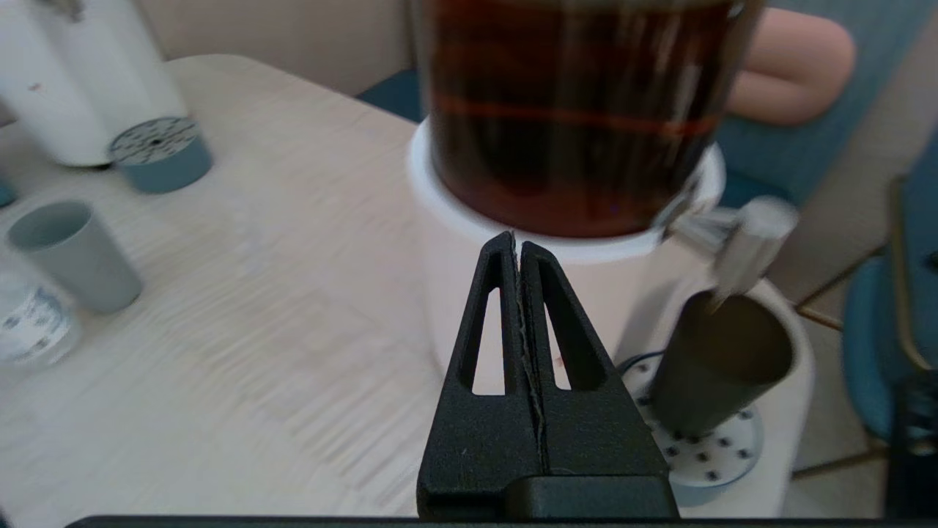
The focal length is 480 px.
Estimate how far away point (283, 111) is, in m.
0.823
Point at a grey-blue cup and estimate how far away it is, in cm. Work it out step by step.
Pixel: (73, 253)
Endpoints: (58, 281), (104, 226)
Apparent size = sqrt((104 - 58)**2 + (281 - 226)**2) = 72 px
Physical size ~ 7.0 cm
Distance = focal length * physical size / apparent size = 480 * 7.0 / 72 = 46.7 cm
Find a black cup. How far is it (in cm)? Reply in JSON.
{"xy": [715, 373], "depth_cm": 30.3}
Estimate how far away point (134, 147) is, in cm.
67.4
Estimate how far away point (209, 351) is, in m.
0.502
